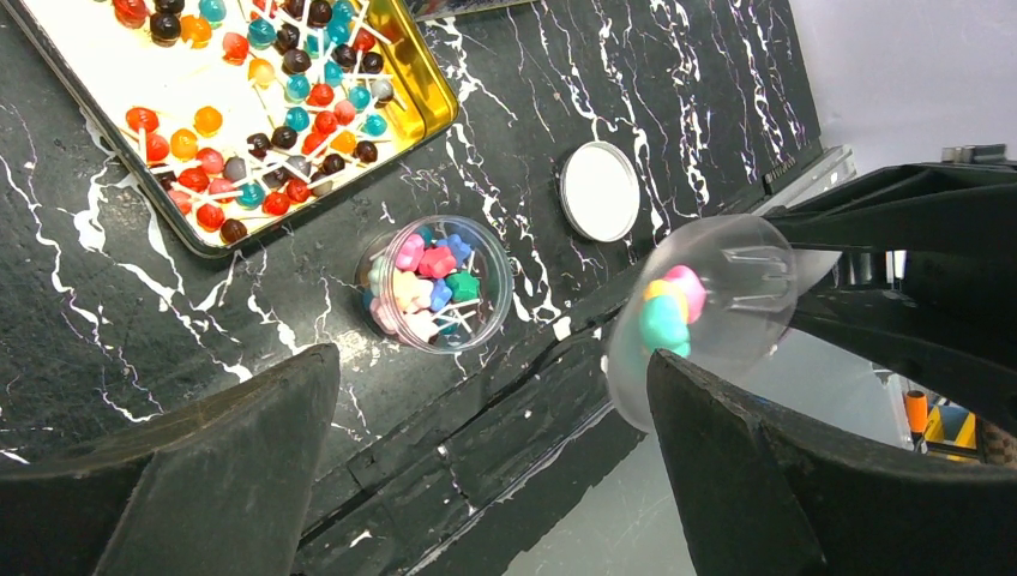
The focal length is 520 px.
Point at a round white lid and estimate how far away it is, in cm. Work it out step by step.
Position in the image: (599, 174)
Endpoints: (600, 142), (600, 240)
Apparent size = 240 - 142 = 98 px
Physical size: about 8.6 cm
Distance from the camera = focal length * physical size / apparent size = 520 * 8.6 / 98 = 45.6 cm
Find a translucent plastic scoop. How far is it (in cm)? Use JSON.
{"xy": [708, 311], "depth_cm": 19.2}
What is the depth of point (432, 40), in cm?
36.7
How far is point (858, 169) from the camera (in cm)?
70.2
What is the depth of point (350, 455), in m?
0.335
